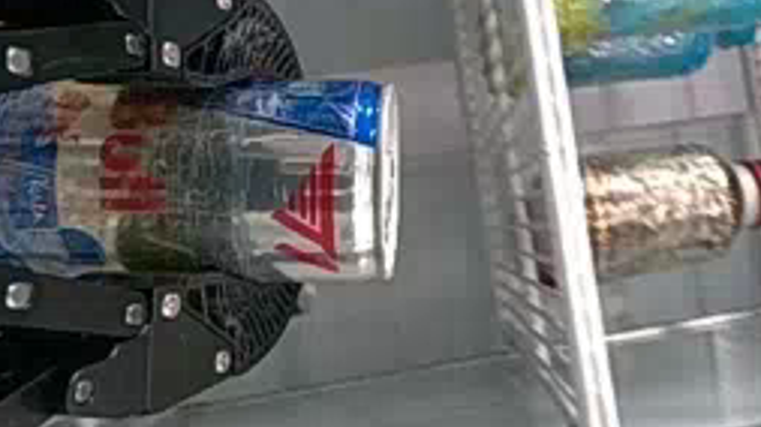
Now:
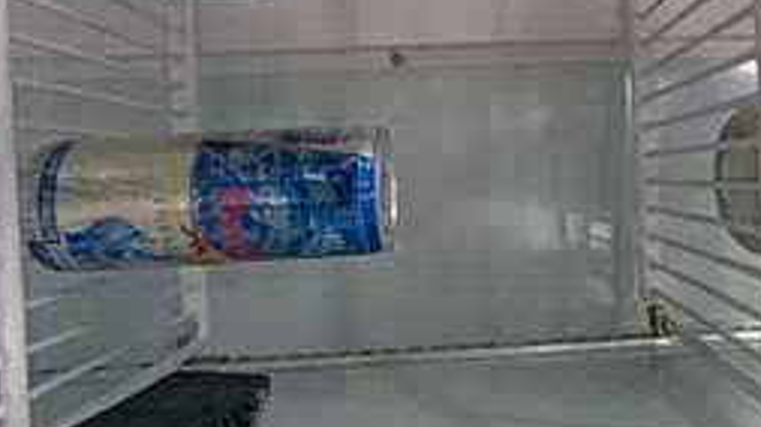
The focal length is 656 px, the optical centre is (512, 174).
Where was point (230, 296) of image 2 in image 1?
hidden
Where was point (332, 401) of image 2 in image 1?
[283, 417]
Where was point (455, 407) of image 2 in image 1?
[363, 409]
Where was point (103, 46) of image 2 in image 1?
hidden
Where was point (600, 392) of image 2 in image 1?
[457, 389]
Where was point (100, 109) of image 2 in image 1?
hidden
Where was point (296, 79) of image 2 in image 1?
hidden
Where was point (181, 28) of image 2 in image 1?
hidden
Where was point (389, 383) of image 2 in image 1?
[322, 402]
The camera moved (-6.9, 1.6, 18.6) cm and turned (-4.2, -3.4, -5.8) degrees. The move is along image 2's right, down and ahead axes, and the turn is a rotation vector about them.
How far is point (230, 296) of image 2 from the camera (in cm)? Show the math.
Same point in image 1: hidden, so can't triangulate
Estimated depth ≈ 40.2 cm
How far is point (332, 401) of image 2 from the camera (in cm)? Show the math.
Same point in image 1: (283, 417)
Lens distortion: small
Without the rotation = (283, 417) rotated by (4.2, 3.4, 5.8) degrees = (310, 338)
Parallax in y = 338 - 401 = -63 px
Pixels from centre = 338 - 174 = 164 px
Depth = (focal length * move down - pixels from centre * move ahead) / parallax = (656 * 1.6 - 164 * 18.6) / (-63) = (1049.6 - 3050.4) / (-63) = -2000.8 / (-63) = 31.8 cm
